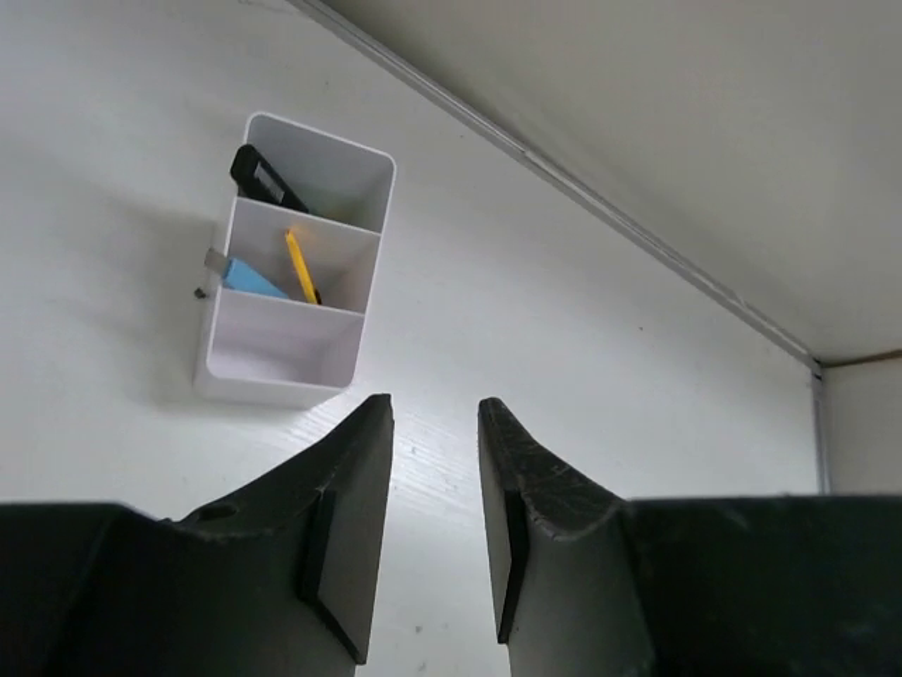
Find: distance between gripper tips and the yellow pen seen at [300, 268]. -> About 9.7 in
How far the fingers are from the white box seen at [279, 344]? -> About 11.1 in
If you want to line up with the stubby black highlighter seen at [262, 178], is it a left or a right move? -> Left
